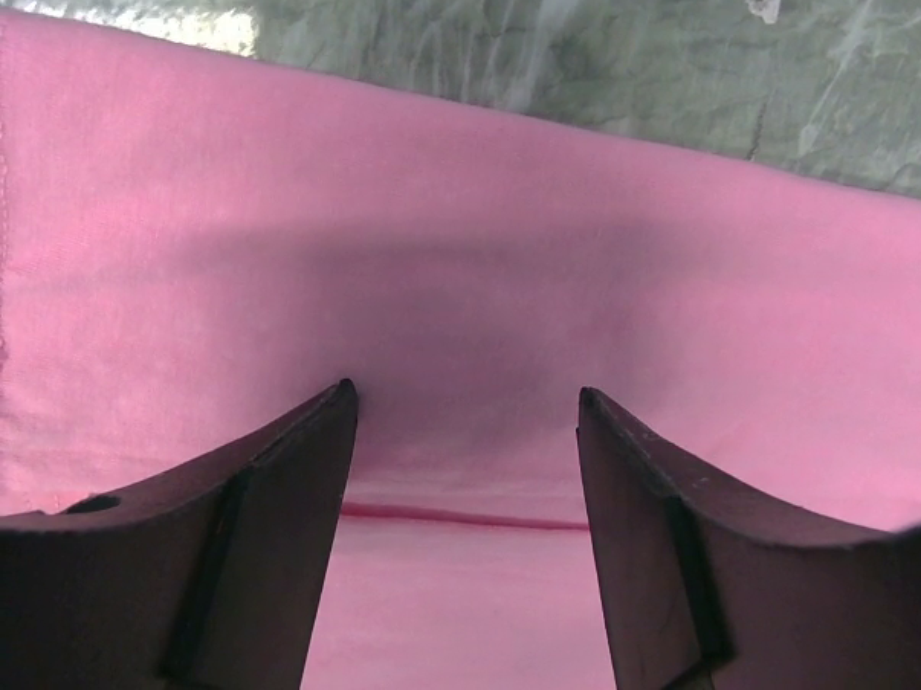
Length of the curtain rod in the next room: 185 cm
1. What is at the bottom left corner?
A dark gripper finger.
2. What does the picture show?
A robot gripper's two dark fingers are over a pink cloth lying on a worn grey-green surface.
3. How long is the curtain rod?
The curtain rod is 185 cm long.
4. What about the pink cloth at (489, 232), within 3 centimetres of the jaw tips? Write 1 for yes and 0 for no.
0
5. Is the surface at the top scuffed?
Yes, it is.
